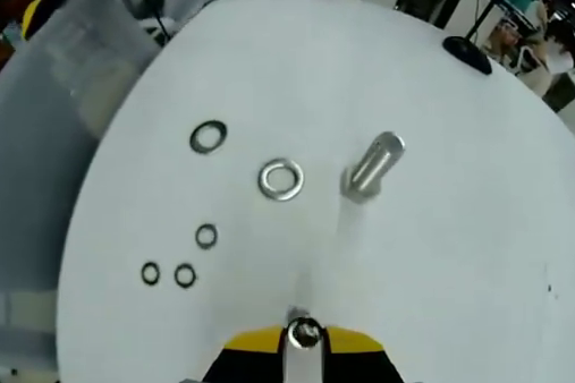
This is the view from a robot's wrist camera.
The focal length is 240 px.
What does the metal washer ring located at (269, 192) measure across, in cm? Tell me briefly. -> 3.4 cm
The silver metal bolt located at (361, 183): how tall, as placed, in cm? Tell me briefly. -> Its top is 6.7 cm up.
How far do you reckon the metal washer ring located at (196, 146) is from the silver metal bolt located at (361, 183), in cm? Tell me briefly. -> Somewhere around 13.8 cm.
